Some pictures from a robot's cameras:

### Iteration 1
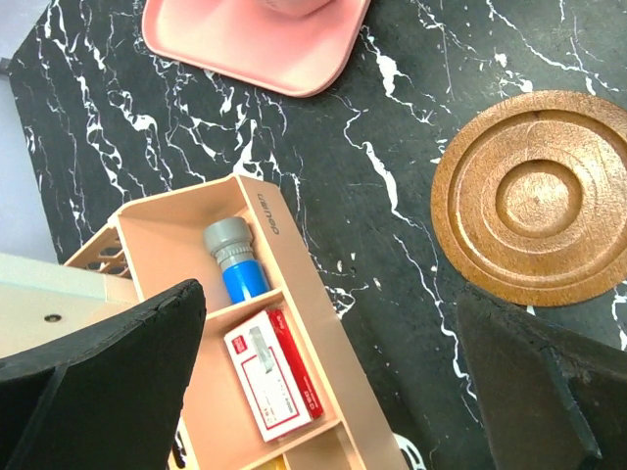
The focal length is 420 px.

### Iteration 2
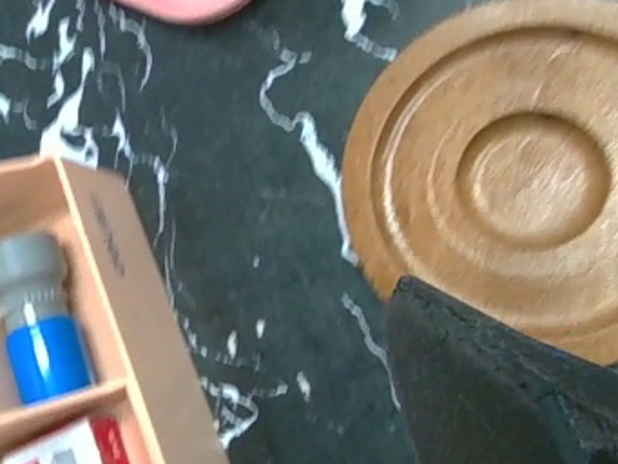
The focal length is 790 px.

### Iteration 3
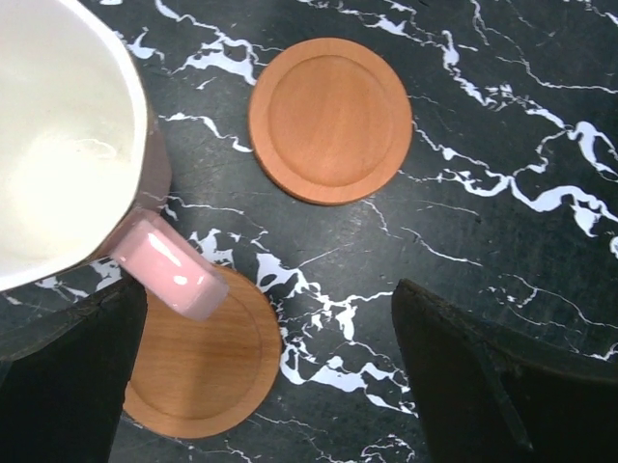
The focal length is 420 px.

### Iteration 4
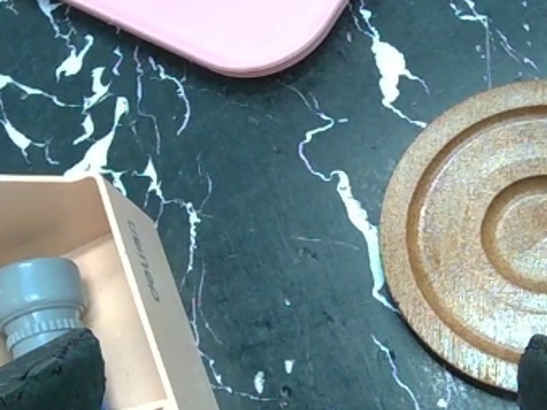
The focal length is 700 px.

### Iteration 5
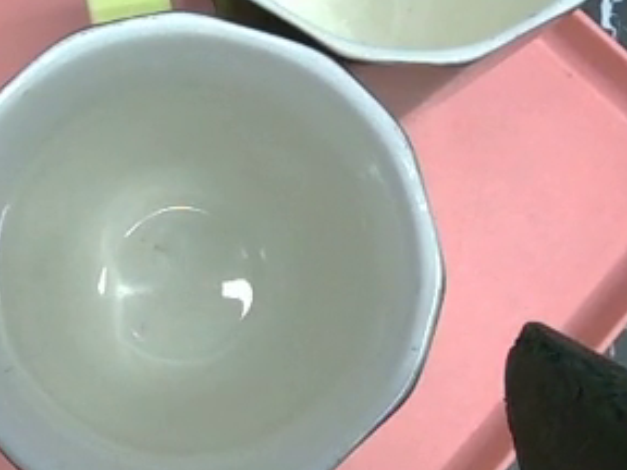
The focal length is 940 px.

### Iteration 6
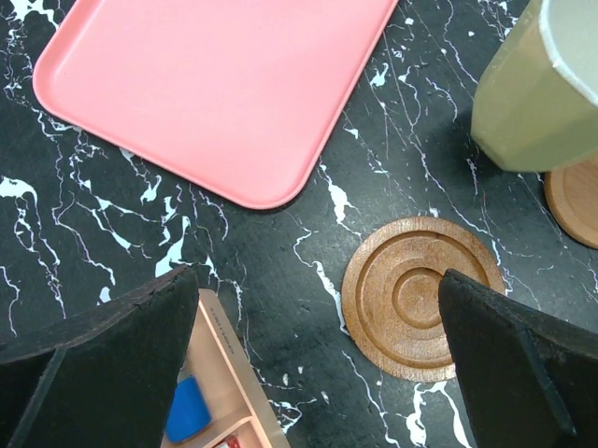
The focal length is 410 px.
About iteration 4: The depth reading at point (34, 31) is 32 centimetres.
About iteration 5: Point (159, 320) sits 15 centimetres from the camera.
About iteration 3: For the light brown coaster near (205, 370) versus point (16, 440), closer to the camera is point (16, 440).
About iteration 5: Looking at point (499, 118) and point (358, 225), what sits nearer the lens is point (358, 225).
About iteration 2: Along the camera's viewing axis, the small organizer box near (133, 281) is 26 centimetres out.
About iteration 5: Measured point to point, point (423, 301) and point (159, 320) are 4 centimetres apart.
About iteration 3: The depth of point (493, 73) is 25 centimetres.
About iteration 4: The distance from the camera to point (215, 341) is 25 centimetres.
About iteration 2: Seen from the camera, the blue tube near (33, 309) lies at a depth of 27 centimetres.
